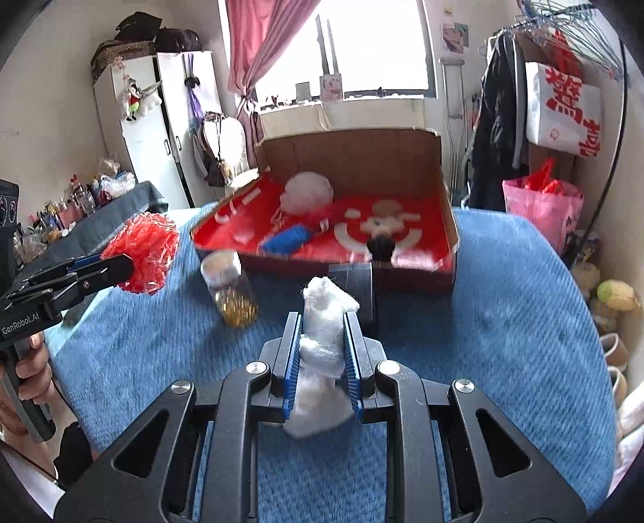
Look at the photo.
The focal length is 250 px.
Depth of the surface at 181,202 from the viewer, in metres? 1.713 m.
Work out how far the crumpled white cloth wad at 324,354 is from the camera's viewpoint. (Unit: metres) 0.105 m.
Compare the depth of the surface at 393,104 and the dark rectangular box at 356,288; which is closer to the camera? The dark rectangular box at 356,288.
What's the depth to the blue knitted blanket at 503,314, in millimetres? 213 mm.
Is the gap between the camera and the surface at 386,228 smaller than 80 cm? Yes.
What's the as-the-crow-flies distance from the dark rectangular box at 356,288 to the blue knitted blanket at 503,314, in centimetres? 17.7 cm.
